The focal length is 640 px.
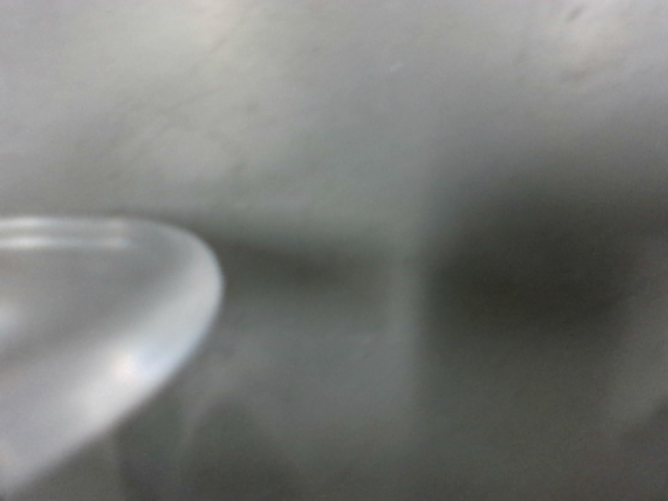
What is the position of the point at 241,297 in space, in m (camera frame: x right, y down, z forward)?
(-0.013, 0.006, 0.080)

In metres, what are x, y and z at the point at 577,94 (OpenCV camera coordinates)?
(0.027, -0.018, 0.075)

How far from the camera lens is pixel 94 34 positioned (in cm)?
7.5

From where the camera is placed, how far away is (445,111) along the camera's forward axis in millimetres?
76

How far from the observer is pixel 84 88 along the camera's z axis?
0.076 metres

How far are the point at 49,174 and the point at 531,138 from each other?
59 millimetres

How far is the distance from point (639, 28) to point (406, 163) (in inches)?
1.19

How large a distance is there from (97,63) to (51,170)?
14mm

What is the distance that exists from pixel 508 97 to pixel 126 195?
48mm

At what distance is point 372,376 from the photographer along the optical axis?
0.082m

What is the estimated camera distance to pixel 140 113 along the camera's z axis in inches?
3.02

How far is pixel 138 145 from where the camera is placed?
0.078 meters

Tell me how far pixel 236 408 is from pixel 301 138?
0.036 metres

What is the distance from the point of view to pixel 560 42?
7.4 centimetres

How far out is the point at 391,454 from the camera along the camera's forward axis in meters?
0.084

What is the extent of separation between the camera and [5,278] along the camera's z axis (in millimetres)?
78

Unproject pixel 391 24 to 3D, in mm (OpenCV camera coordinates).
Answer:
(5, -26, 74)
